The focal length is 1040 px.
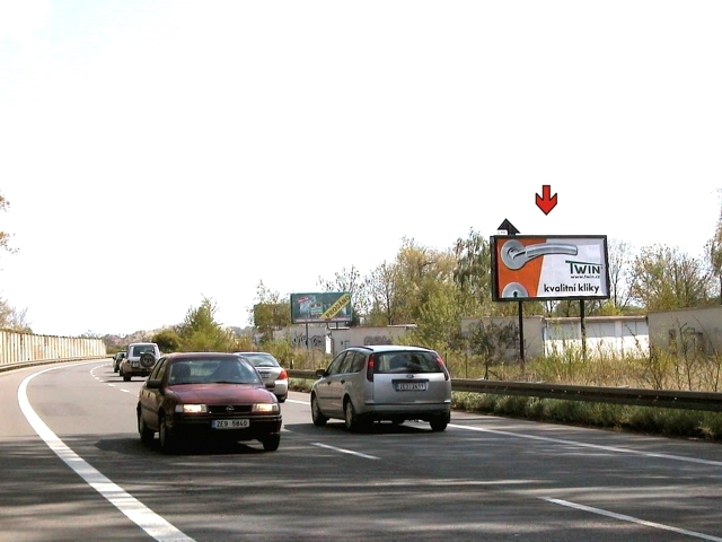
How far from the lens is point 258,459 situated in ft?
49.6

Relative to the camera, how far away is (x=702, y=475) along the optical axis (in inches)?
494

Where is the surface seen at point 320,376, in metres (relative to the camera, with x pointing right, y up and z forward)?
(-0.87, -2.28, 22.56)

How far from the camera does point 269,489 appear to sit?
11.7 meters

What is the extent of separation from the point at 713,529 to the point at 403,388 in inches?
433

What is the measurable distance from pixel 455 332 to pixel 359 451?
29525 mm

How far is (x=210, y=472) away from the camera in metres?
13.5

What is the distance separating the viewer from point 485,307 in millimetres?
62875

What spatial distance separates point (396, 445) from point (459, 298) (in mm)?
40501

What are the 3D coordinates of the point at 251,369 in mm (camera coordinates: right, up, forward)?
(-1806, -1621, 17109)

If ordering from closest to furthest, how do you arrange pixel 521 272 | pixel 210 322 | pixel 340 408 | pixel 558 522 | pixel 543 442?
pixel 558 522 < pixel 543 442 < pixel 340 408 < pixel 521 272 < pixel 210 322

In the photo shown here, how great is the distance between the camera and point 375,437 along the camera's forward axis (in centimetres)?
1888

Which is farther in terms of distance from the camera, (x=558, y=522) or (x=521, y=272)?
(x=521, y=272)

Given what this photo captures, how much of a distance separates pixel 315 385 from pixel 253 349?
45204 mm

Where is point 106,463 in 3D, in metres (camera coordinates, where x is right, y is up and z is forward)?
(-3.55, -2.68, 14.53)

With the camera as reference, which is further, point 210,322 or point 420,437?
point 210,322

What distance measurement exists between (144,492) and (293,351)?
154 ft

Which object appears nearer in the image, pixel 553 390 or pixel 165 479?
pixel 165 479

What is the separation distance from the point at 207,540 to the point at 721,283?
7042 cm

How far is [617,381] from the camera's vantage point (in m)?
25.0

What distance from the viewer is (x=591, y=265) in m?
37.3

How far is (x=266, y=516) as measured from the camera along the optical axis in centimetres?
980

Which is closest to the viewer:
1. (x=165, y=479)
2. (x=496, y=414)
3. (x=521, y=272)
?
(x=165, y=479)
